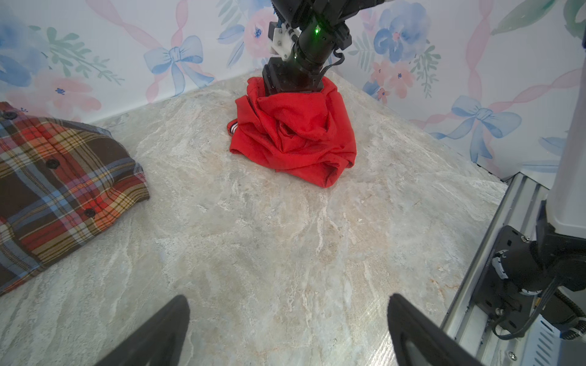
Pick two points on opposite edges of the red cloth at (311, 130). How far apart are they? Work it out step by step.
Real size ≈ 24.6 cm
Opposite edges: (237, 121), (354, 136)
Size in pixels = √((354 − 237)² + (136 − 121)²) = 118 px
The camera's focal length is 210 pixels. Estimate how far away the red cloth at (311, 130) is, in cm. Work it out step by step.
Depth = focal length × real size / size in pixels = 210 × 24.6 / 118 = 43.8 cm
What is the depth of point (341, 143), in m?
0.416
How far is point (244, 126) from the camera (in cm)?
43.8
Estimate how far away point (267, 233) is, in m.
0.357
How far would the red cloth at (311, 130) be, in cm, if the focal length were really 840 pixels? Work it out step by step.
Depth = focal length × real size / size in pixels = 840 × 24.6 / 118 = 175.1 cm
